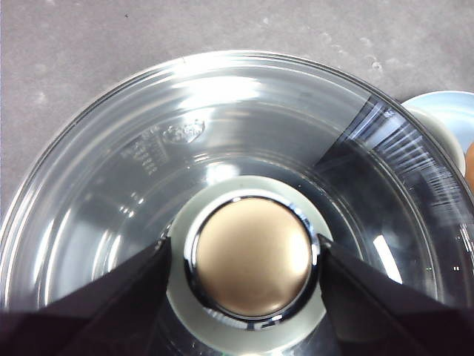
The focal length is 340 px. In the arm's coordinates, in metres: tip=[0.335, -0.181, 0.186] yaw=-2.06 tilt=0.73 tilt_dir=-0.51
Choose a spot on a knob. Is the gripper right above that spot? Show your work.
Knob: pixel (252, 255)
Going straight down, the gripper lands at: (242, 246)
Offset right in the picture ~ 0.003 m
Offset up in the picture ~ -0.006 m
Picture right, in the arm's axes = (cos(yaw), sin(yaw)) = (cos(-2.06), sin(-2.06)) = (-0.470, -0.883)
Picture up, in the arm's axes = (-sin(yaw), cos(yaw)) = (0.883, -0.470)
Move = offset right * picture right + offset up * picture up = 0.003 * (-0.470, -0.883) + (-0.006) * (0.883, -0.470) = (-0.007, 0.000) m
Goal = tip + move = (0.335, -0.181) + (-0.007, 0.000) = (0.328, -0.181) m
Distance to move = sqrt((-0.007)**2 + 0.000**2) = 0.007 m
Lined up (within 0.02 m)? 0.007 < 0.02, so yes
